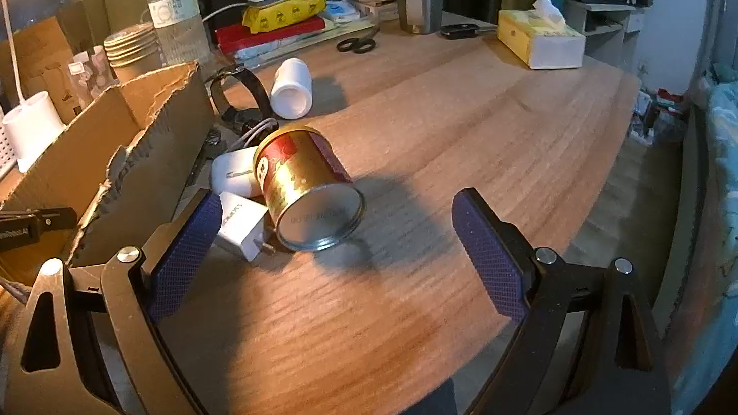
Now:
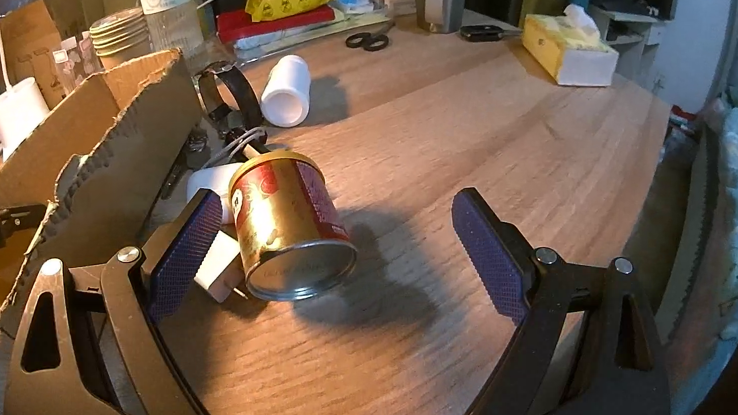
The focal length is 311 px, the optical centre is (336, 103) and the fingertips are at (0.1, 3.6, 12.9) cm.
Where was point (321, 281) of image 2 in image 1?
[337, 230]
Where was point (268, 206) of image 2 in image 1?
[290, 164]
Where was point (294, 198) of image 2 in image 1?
[311, 156]
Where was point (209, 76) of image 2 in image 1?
[222, 80]
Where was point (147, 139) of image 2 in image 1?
[176, 137]
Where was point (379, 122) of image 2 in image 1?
[373, 108]
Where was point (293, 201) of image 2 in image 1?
[310, 158]
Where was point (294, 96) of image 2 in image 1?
[299, 91]
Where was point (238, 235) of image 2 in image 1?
[265, 194]
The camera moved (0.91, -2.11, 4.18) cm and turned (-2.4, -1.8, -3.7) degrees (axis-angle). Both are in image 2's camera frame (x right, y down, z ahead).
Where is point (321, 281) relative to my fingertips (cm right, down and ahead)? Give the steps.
In image 1: (337, 230)
Lens distortion: too large to triangulate
Depth by eye ≈ 13.8 cm
Right of the camera ≈ -0.8 cm
Down from the camera ≈ 9.0 cm
Offset = (right, down, depth) − fingertips = (-0.8, 9.0, 13.8) − (0.1, 3.6, 12.9) = (-0.9, 5.4, 0.9) cm
Between the fingers? no
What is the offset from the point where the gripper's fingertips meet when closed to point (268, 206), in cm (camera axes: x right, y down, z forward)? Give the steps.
In image 1: (290, 164)
Lens distortion: too large to triangulate
Depth by eye ≈ 13.4 cm
Right of the camera ≈ -3.1 cm
Down from the camera ≈ 4.7 cm
Offset = (right, down, depth) − fingertips = (-3.1, 4.7, 13.4) − (0.1, 3.6, 12.9) = (-3.2, 1.1, 0.5) cm
Between the fingers? maybe
